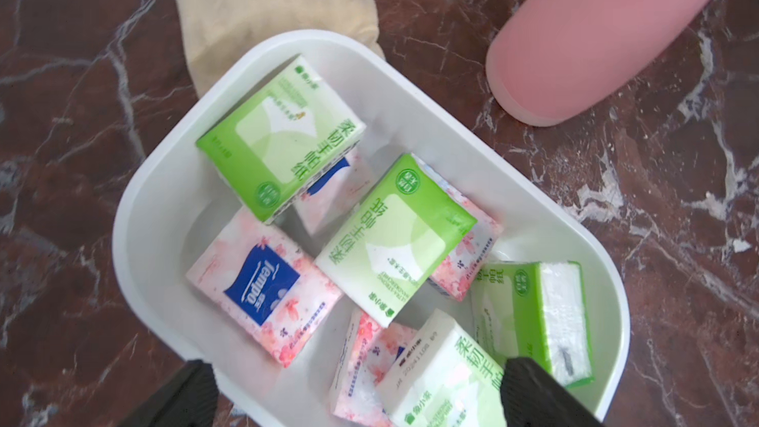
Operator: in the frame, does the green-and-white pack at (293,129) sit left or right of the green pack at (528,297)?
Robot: left
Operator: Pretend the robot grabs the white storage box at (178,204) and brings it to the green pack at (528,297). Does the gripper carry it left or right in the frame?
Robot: right
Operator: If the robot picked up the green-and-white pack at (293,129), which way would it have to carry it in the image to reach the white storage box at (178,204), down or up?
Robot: down
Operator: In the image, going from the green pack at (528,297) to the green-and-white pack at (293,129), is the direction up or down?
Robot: up
